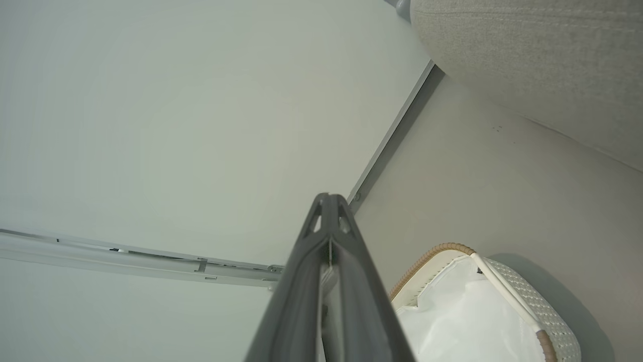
Check whether the distance from the camera to the spot at (416, 196) is below 400 mm.
[a] Yes
[b] No
[b] No
Check whether the distance from the camera to the spot at (255, 284) is below 2000 mm.
[a] Yes
[b] No
[a] Yes
Check whether the distance from the camera to the spot at (65, 79) is below 1000 mm.
[a] Yes
[b] No
[a] Yes
Check whether the distance from the camera to the spot at (476, 190) is below 200 mm.
[a] No
[b] Yes
[a] No
Check whether the distance from the camera to the spot at (62, 321) is below 1100 mm.
[a] Yes
[b] No
[a] Yes
Check whether the distance from the camera to the spot at (247, 302) is below 500 mm.
[a] No
[b] Yes
[a] No
